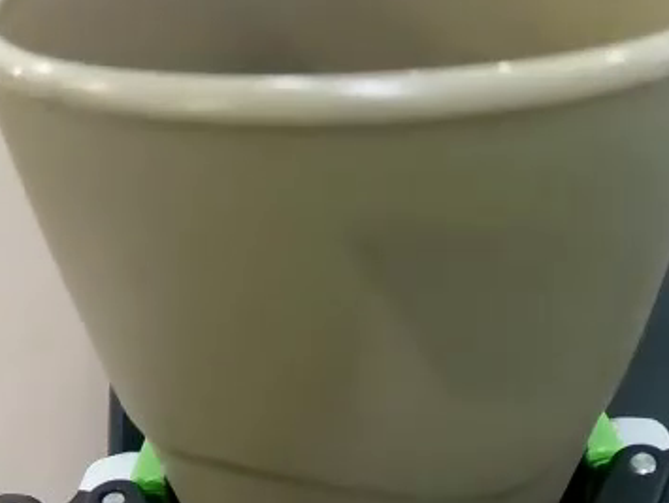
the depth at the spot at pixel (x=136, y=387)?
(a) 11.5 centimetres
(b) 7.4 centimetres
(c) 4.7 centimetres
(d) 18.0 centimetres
(b)
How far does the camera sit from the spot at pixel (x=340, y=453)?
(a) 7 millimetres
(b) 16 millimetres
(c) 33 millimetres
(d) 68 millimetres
(d)
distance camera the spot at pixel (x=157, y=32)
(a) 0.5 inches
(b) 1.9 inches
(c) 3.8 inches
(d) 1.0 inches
(c)
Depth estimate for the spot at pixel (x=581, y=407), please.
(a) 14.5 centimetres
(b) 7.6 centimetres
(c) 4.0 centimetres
(b)
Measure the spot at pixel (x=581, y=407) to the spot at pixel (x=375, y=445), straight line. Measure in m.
0.026 metres.
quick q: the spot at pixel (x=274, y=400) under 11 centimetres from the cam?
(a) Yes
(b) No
(a)
